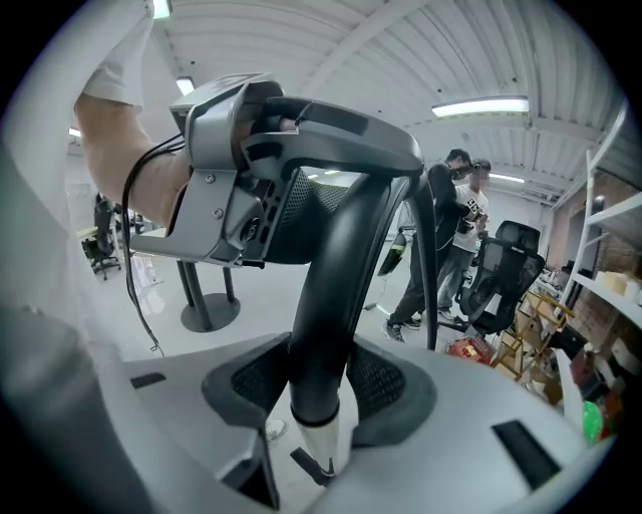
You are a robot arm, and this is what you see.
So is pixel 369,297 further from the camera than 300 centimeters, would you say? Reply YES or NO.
NO
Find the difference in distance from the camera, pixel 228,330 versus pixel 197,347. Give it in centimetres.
22 centimeters
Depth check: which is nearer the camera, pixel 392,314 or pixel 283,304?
Pixel 392,314
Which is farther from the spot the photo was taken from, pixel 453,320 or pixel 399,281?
Pixel 399,281
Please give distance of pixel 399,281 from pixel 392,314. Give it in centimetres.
132 centimeters
